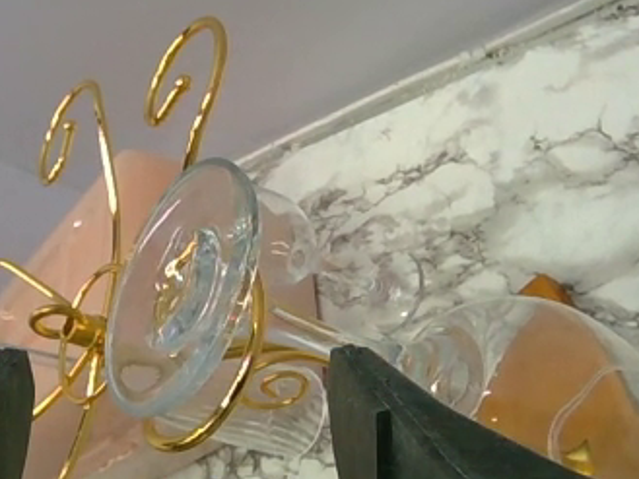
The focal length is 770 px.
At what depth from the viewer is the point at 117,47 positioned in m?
0.730

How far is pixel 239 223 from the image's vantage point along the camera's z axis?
0.613ft

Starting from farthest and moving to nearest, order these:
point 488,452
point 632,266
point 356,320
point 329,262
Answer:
point 329,262
point 356,320
point 632,266
point 488,452

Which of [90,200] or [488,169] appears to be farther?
[90,200]

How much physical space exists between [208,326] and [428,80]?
1.834 feet

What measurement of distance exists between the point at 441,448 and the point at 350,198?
0.648 metres

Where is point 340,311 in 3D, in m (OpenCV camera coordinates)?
(0.018, 0.065, 0.694)

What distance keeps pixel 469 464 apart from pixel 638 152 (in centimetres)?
47.4

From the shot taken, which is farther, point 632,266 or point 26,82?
point 26,82

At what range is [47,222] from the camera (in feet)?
3.448

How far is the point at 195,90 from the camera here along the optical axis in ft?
2.598

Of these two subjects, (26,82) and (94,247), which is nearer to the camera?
(94,247)

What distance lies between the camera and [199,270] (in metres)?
0.194

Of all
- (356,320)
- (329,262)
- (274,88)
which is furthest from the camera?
(274,88)

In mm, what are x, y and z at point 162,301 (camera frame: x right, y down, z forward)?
(-41, 16, 197)

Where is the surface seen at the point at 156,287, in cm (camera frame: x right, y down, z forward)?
(-4.4, 1.3, 20.1)

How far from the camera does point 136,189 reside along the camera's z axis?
2.061 ft

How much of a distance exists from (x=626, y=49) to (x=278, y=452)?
429mm

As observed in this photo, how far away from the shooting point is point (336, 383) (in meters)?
0.140

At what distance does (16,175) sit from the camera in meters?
1.038

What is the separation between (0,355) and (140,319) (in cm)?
7.2

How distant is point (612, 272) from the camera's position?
504 mm

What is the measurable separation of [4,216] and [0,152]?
89 millimetres
